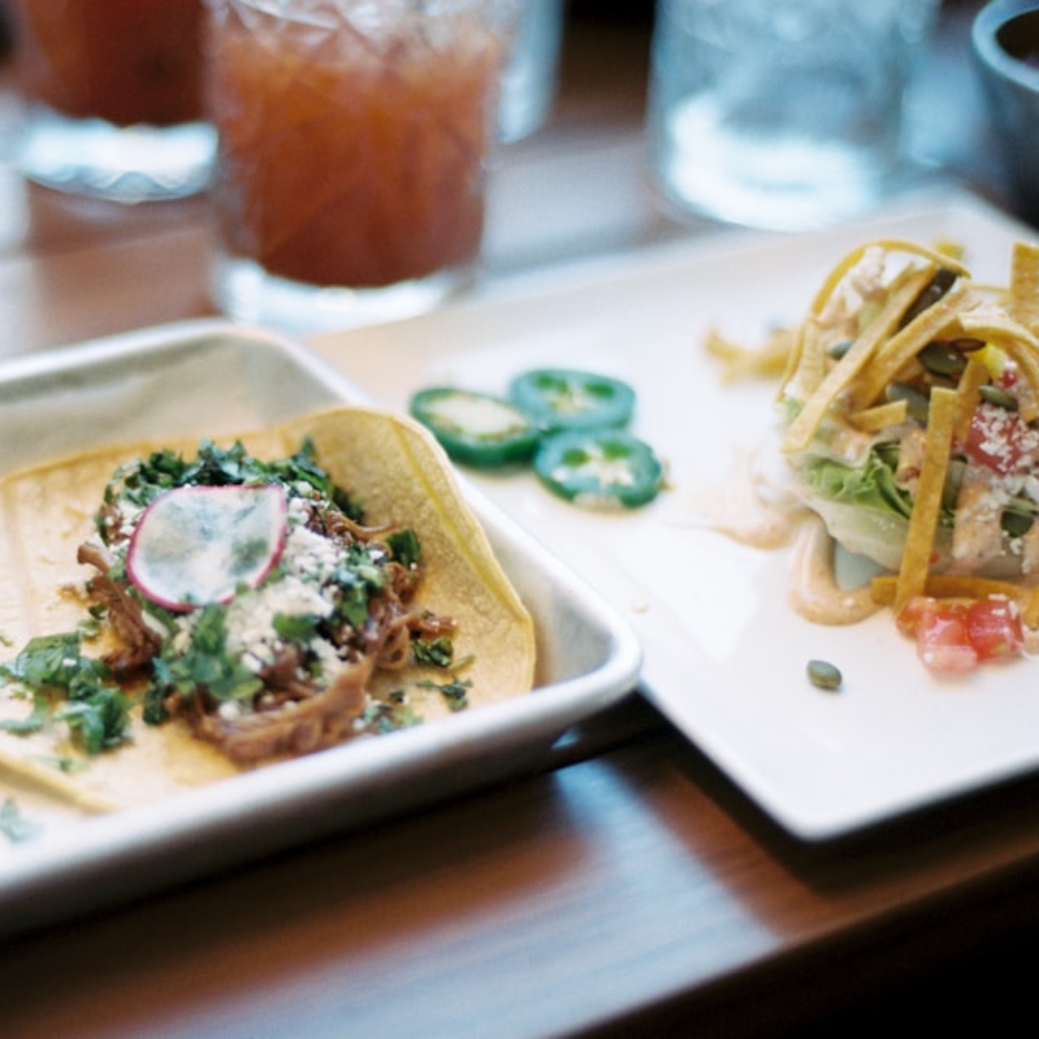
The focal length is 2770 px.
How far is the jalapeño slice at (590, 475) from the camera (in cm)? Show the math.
Edge pixels: (533, 469), (663, 469)
True size: about 3.2 cm
Size in the image = 663 - 533 = 130 px
Distance from the camera = focal length * true size / size in the image = 2770 * 3.2 / 130 = 68.2 cm
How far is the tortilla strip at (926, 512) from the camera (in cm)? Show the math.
Edge pixels: (943, 387), (903, 608)
True size: about 5.1 cm
Size in the image = sqrt((943 - 903)^2 + (608 - 387)^2) = 225 px
Distance from the camera = focal length * true size / size in the image = 2770 * 5.1 / 225 = 62.8 cm
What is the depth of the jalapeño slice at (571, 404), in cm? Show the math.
Edge pixels: (508, 399), (636, 399)
True size: about 3.2 cm
Size in the image = 636 - 508 = 128 px
Distance from the camera = focal length * true size / size in the image = 2770 * 3.2 / 128 = 69.2 cm
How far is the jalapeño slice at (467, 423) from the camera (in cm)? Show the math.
Edge pixels: (408, 407), (540, 441)
True size: about 3.3 cm
Size in the image = sqrt((540 - 408)^2 + (441 - 407)^2) = 136 px
Distance from the camera = focal length * true size / size in the image = 2770 * 3.3 / 136 = 67.2 cm
